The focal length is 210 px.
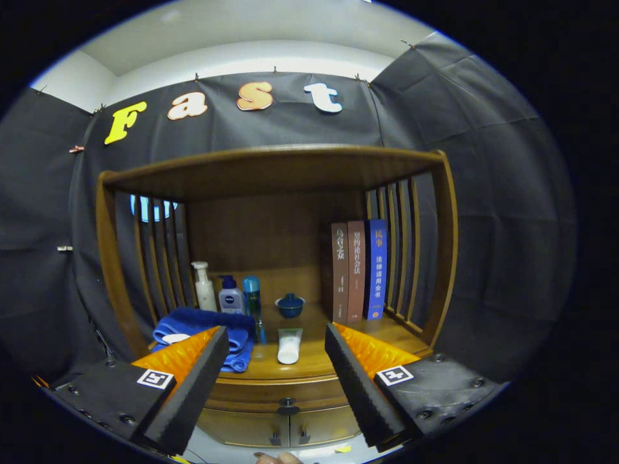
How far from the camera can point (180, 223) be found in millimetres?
518

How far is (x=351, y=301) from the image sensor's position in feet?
1.50

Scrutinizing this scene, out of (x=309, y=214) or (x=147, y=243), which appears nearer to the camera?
(x=147, y=243)

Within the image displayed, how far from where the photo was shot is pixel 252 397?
236 millimetres

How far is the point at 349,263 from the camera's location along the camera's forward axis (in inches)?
17.77

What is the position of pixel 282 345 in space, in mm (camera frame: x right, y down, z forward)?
(-43, 244, 339)

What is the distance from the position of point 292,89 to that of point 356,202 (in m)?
1.00

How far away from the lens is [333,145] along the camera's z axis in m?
0.25

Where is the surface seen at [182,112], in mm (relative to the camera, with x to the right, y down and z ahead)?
(-681, -810, 853)

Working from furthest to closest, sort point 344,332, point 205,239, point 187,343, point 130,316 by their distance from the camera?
point 205,239 > point 130,316 > point 344,332 > point 187,343

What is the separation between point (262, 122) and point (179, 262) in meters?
0.93

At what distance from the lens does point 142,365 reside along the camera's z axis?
55mm

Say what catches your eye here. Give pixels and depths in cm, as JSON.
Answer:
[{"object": "wooden cabinet", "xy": [441, 258], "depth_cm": 30.2}, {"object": "drawer", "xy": [270, 392], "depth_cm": 24.1}, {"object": "folded blue towel", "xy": [202, 322], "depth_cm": 33.7}, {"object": "small blue lidded jar", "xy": [290, 305], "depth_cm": 48.2}, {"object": "white tube", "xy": [289, 345], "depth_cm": 33.8}, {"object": "countertop", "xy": [309, 364], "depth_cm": 30.0}]

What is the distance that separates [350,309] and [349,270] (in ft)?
0.36

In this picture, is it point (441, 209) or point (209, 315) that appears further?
point (209, 315)

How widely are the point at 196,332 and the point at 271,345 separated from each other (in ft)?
0.51

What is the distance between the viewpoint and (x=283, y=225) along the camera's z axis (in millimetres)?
593

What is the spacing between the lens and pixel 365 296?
1.536 feet
